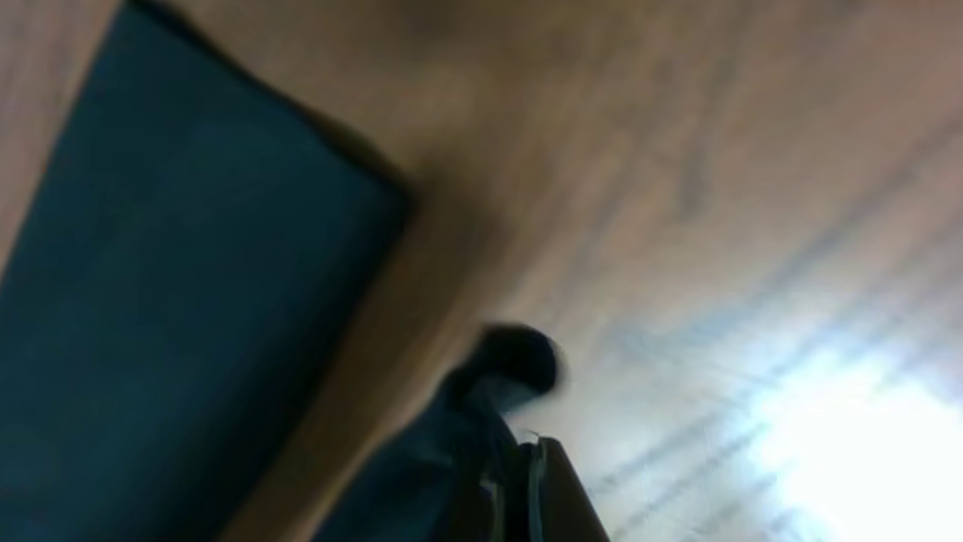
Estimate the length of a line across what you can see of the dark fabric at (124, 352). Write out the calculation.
Real size ~ 13.9 cm
Opposite edges: (1, 283), (280, 440)
Size in pixels = sqrt((280 - 1)**2 + (440 - 283)**2) = 320 px
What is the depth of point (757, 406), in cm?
20.9
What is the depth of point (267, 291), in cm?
23.3
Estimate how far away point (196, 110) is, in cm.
22.2
